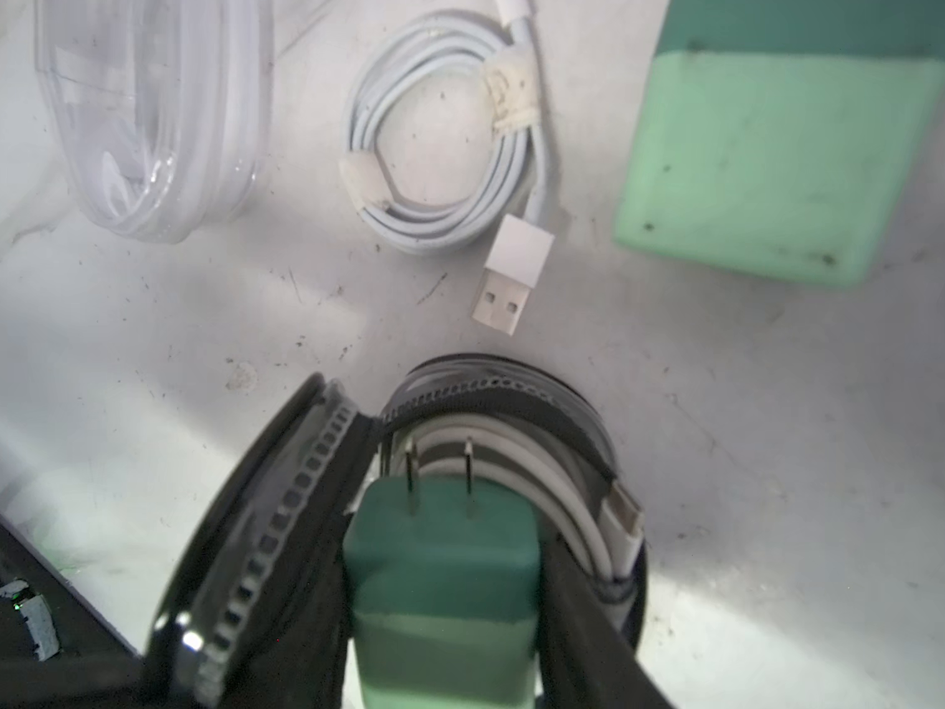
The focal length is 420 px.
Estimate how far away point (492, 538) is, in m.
0.083
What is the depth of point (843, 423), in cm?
9.0
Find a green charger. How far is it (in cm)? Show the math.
Pixel: (440, 546)
Edges: (352, 594), (538, 594)
Span in pixels = 538 − 352 = 186 px
True span ≈ 3.6 cm
Depth = focal length × true span / span in pixels = 420 × 3.6 / 186 = 8.1 cm
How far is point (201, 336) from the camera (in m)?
0.177
